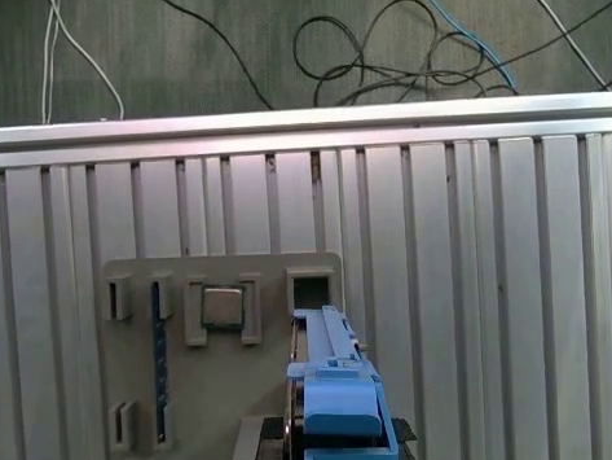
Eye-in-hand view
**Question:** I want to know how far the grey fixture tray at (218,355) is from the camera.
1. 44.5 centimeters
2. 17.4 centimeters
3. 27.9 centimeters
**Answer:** 1. 44.5 centimeters

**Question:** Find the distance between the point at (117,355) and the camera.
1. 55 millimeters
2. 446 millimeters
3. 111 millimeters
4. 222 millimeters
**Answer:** 2. 446 millimeters

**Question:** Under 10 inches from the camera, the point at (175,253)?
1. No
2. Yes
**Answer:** 1. No

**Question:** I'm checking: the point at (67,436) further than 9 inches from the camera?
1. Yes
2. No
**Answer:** 1. Yes

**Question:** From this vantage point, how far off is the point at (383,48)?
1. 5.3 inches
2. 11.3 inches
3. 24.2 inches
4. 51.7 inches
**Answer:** 4. 51.7 inches

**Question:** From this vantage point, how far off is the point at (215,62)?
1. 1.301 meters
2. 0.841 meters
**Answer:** 1. 1.301 meters

